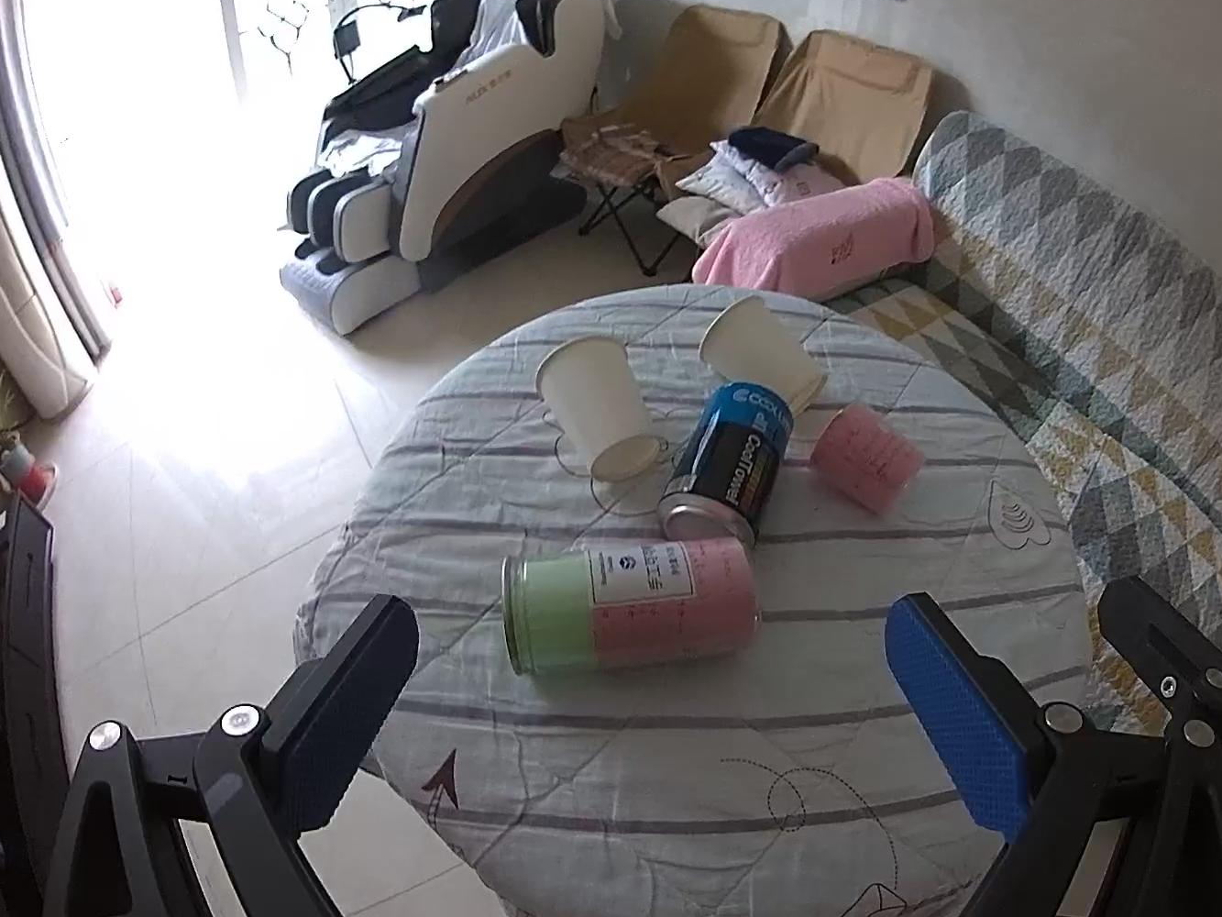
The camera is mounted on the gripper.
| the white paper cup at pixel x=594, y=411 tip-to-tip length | 4.1 in. |
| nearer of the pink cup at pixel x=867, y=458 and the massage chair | The pink cup. |
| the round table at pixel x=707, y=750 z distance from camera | 10.9 in. |
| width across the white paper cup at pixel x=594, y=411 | 2.5 in. |
